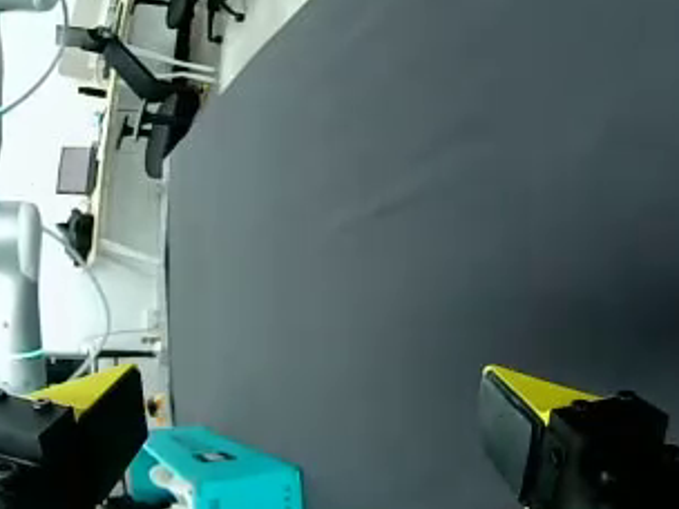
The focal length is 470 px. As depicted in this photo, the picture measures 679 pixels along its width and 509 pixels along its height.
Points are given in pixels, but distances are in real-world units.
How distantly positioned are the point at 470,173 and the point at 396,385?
226 millimetres

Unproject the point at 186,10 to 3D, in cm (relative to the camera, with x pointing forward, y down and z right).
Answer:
(273.7, -162.4, -102.3)

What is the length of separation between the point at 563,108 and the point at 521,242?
0.376 ft

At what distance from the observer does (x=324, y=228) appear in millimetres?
594

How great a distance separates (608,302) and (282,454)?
20.02 inches

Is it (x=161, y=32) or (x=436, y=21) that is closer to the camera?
(x=436, y=21)

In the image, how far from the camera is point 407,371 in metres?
0.464

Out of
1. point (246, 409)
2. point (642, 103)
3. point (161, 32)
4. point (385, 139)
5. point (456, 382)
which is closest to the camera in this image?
point (642, 103)

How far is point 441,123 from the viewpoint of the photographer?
0.442 metres

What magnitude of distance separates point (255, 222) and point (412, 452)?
0.450 metres

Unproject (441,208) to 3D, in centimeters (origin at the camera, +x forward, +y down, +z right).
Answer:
(44.1, -4.2, 9.7)

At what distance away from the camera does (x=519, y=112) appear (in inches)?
14.56

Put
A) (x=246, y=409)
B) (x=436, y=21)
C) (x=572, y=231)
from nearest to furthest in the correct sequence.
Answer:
(x=572, y=231)
(x=436, y=21)
(x=246, y=409)

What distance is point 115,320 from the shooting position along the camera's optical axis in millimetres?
3044

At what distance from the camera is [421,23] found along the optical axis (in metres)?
0.465

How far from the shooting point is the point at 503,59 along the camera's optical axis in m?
0.380

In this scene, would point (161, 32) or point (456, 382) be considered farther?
point (161, 32)

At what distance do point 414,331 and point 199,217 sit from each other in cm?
65.7

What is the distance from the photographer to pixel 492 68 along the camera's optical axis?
1.285 ft

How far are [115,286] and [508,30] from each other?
3249 mm

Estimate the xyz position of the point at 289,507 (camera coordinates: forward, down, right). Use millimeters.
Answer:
(582, 352, -63)

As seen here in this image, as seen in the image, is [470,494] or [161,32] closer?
[470,494]

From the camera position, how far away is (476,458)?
38.5cm
